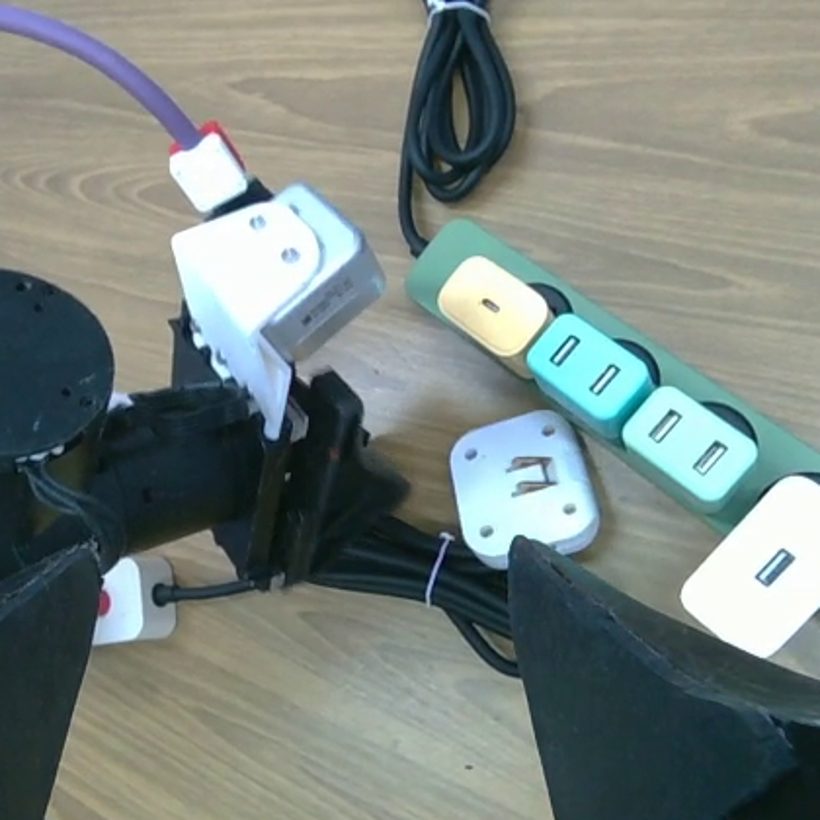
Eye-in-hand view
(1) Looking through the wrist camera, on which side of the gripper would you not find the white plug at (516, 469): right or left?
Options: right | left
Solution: left
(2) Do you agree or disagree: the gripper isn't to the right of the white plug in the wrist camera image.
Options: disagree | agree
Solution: agree
